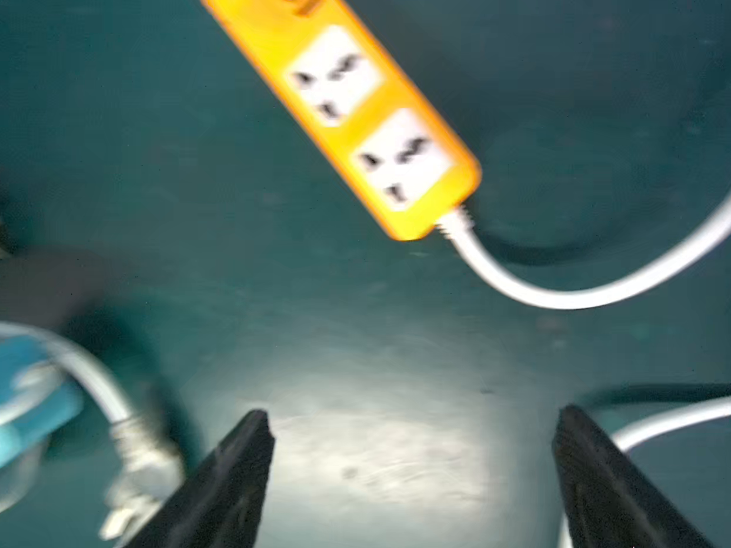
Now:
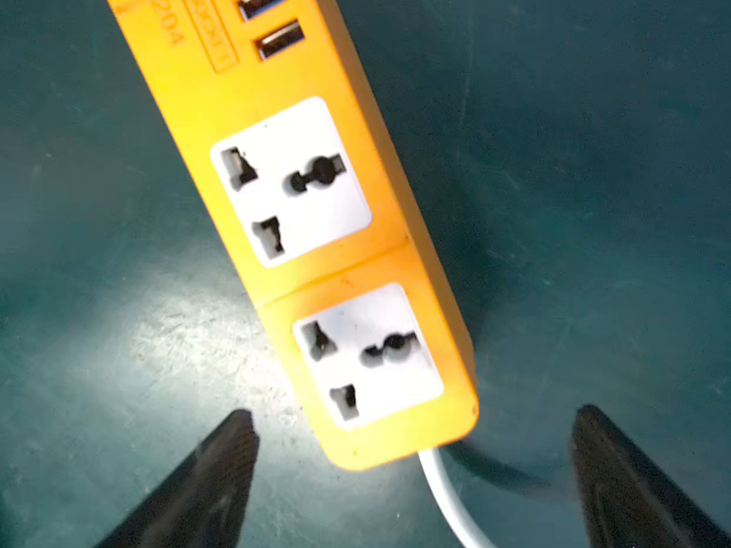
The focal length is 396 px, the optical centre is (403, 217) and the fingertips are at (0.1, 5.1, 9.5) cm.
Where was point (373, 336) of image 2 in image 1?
[399, 145]
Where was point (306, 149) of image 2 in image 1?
[335, 55]
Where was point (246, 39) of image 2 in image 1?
[290, 12]
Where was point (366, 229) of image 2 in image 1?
[377, 84]
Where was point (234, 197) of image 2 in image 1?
[302, 93]
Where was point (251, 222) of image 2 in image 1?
[314, 105]
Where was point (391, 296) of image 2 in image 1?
[403, 117]
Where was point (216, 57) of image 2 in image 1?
[277, 25]
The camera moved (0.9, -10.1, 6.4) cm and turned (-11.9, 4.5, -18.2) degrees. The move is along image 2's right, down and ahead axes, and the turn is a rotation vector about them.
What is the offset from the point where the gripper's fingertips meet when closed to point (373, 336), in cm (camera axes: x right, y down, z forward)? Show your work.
In image 1: (399, 145)
Lens distortion: small
With the camera's turn undone = (399, 145) rotated by (11.9, -4.5, 18.2) degrees = (405, 54)
Parallax in y = 54 - 336 = -282 px
Pixels from centre = 54 - 217 = -163 px
Depth = (focal length * move down - pixels from centre * move ahead) / parallax = (396 * (-10.1) - (-163) * 6.4) / (-282) = (-3999.6 - (-1043.2)) / (-282) = -2956.4 / (-282) = 10.5 cm
Right of the camera ≈ -0.8 cm
Down from the camera ≈ 3.0 cm
Offset = (right, down, depth) - fingertips = (-0.8, 3.0, 10.5) - (0.1, 5.1, 9.5) = (-0.9, -2.1, 1.0) cm
Would closing now pinch that exact spot? no
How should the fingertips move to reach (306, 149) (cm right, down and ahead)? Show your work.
In image 1: (335, 55)
Lens distortion: small
With the camera's turn undone = (335, 55) rotated by (11.9, -4.5, 18.2) degrees = (368, -74)
Parallax in y = -74 - 149 = -223 px
Pixels from centre = -74 - 217 = -291 px
Depth = (focal length * move down - pixels from centre * move ahead) / parallax = (396 * (-10.1) - (-291) * 6.4) / (-223) = (-3999.6 - (-1862.4)) / (-223) = -2137.2 / (-223) = 9.6 cm
Right of the camera ≈ -2.4 cm
Down from the camera ≈ -1.5 cm
Offset = (right, down, depth) - fingertips = (-2.4, -1.5, 9.6) - (0.1, 5.1, 9.5) = (-2.5, -6.6, 0.1) cm
Would closing now pinch that exact spot? no
